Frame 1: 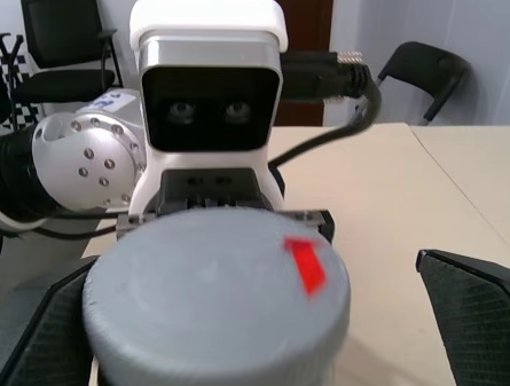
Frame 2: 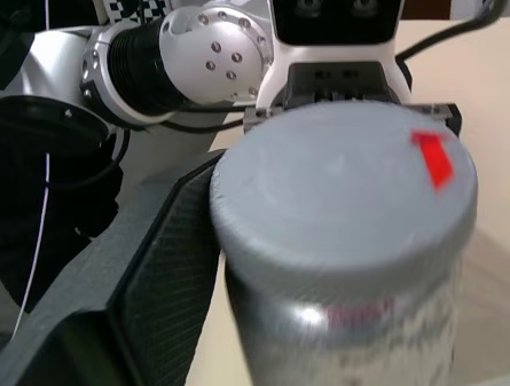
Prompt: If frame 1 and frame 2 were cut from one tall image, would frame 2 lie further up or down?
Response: down

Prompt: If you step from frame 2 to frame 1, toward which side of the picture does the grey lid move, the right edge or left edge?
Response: left edge

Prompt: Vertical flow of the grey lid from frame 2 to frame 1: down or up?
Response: down

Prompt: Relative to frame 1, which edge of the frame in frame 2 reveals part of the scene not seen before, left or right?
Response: left

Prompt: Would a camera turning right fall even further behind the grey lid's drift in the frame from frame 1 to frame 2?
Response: no

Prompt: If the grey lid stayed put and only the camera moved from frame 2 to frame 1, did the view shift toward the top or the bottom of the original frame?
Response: the top

